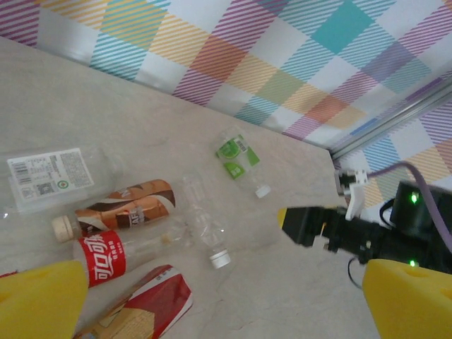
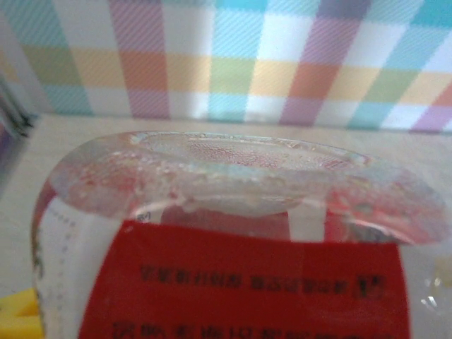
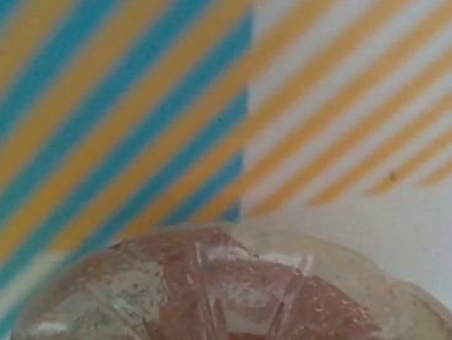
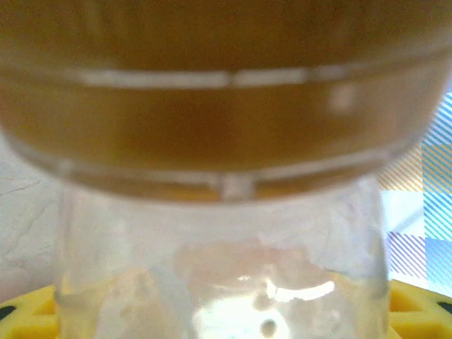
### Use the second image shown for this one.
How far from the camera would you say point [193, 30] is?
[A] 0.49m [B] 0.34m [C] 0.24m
A

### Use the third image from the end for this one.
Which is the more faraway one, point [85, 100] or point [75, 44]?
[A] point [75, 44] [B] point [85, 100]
B

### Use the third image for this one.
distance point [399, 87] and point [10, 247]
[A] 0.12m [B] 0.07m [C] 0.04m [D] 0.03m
B

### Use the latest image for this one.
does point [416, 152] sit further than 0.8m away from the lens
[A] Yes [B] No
B

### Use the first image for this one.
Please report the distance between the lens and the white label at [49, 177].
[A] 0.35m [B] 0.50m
A

